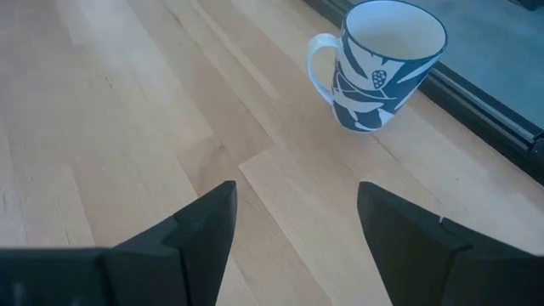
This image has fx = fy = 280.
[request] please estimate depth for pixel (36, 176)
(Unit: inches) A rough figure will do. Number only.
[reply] 10
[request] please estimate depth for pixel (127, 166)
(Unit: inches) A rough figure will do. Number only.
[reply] 11
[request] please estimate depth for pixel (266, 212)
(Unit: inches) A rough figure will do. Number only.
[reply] 10
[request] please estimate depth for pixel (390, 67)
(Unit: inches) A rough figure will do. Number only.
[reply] 9
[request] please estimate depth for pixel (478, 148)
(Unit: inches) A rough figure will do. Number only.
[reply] 12
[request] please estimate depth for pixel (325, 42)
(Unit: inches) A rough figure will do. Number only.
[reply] 9
